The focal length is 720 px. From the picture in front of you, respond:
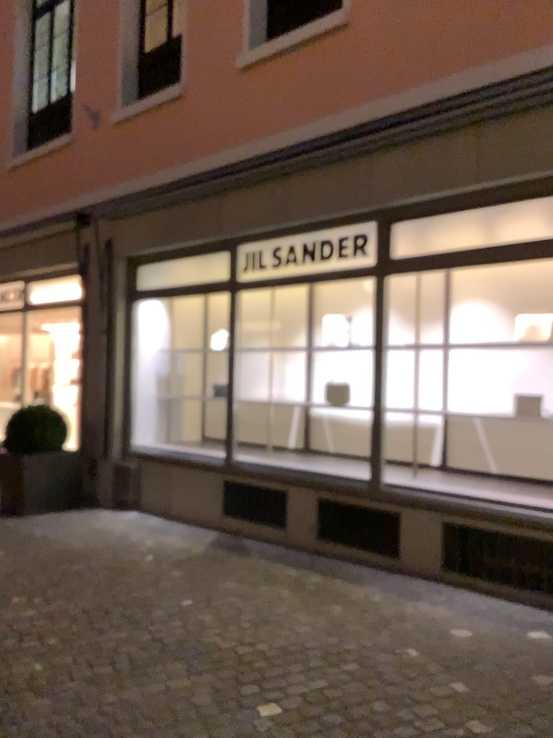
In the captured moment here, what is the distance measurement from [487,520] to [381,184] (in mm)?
2277

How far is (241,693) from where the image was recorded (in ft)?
9.65

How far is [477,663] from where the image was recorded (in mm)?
3202

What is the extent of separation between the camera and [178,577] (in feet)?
14.9

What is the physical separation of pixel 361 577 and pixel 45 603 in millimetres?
1899

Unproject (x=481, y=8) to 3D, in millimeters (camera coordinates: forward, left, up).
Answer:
(4309, -1232, 2168)

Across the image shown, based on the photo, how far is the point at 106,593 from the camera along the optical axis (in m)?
4.21

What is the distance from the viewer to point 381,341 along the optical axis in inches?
196

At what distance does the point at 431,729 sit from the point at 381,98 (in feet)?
12.4

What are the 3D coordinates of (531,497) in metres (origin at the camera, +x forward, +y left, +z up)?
(4.44, -1.57, -0.79)

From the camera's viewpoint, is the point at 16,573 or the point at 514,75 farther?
the point at 16,573

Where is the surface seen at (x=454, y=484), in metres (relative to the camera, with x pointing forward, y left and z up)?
(4.91, -1.22, -0.79)

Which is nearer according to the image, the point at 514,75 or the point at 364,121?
the point at 514,75

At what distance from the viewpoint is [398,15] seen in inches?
187

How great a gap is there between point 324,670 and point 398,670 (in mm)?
318

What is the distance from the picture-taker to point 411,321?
4.96 meters

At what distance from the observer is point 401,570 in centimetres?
468

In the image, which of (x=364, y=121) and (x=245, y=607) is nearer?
(x=245, y=607)

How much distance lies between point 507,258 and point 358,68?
67.5 inches

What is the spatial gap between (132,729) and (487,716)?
1.34 metres

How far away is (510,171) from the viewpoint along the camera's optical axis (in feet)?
13.6
